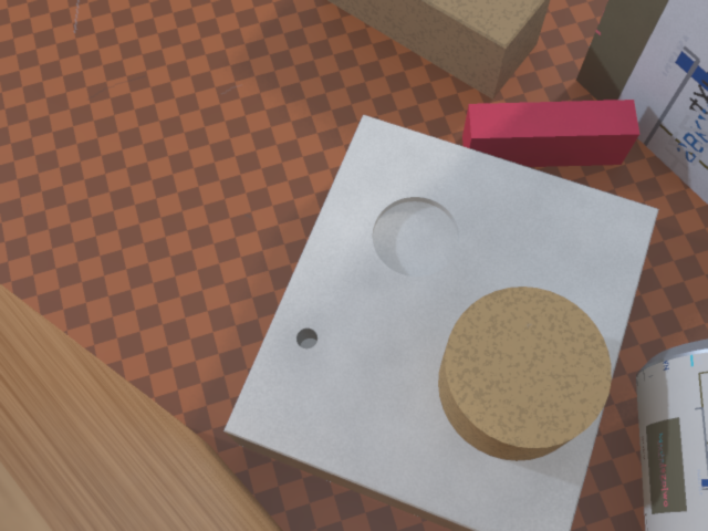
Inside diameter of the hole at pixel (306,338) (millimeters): 7 mm
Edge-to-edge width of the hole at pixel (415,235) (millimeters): 30 mm
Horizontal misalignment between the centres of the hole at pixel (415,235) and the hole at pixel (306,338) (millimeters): 51 mm
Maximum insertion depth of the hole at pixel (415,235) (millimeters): 4 mm
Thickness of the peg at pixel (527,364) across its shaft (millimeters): 47 mm
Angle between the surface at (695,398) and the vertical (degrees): 34°
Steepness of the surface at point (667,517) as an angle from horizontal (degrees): 76°
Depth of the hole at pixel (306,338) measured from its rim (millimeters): 13 mm
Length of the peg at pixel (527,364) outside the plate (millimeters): 27 mm
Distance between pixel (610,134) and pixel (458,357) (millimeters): 117 mm
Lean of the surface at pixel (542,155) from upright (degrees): 0°
